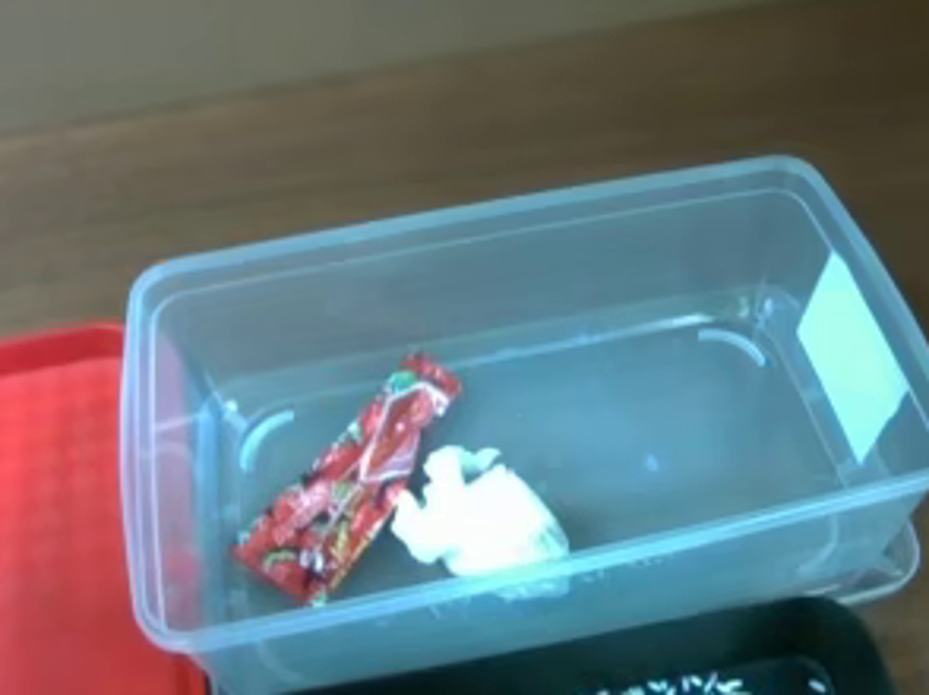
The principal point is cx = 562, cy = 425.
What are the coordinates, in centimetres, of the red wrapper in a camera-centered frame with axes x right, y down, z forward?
(-11.6, 5.3, 45.6)

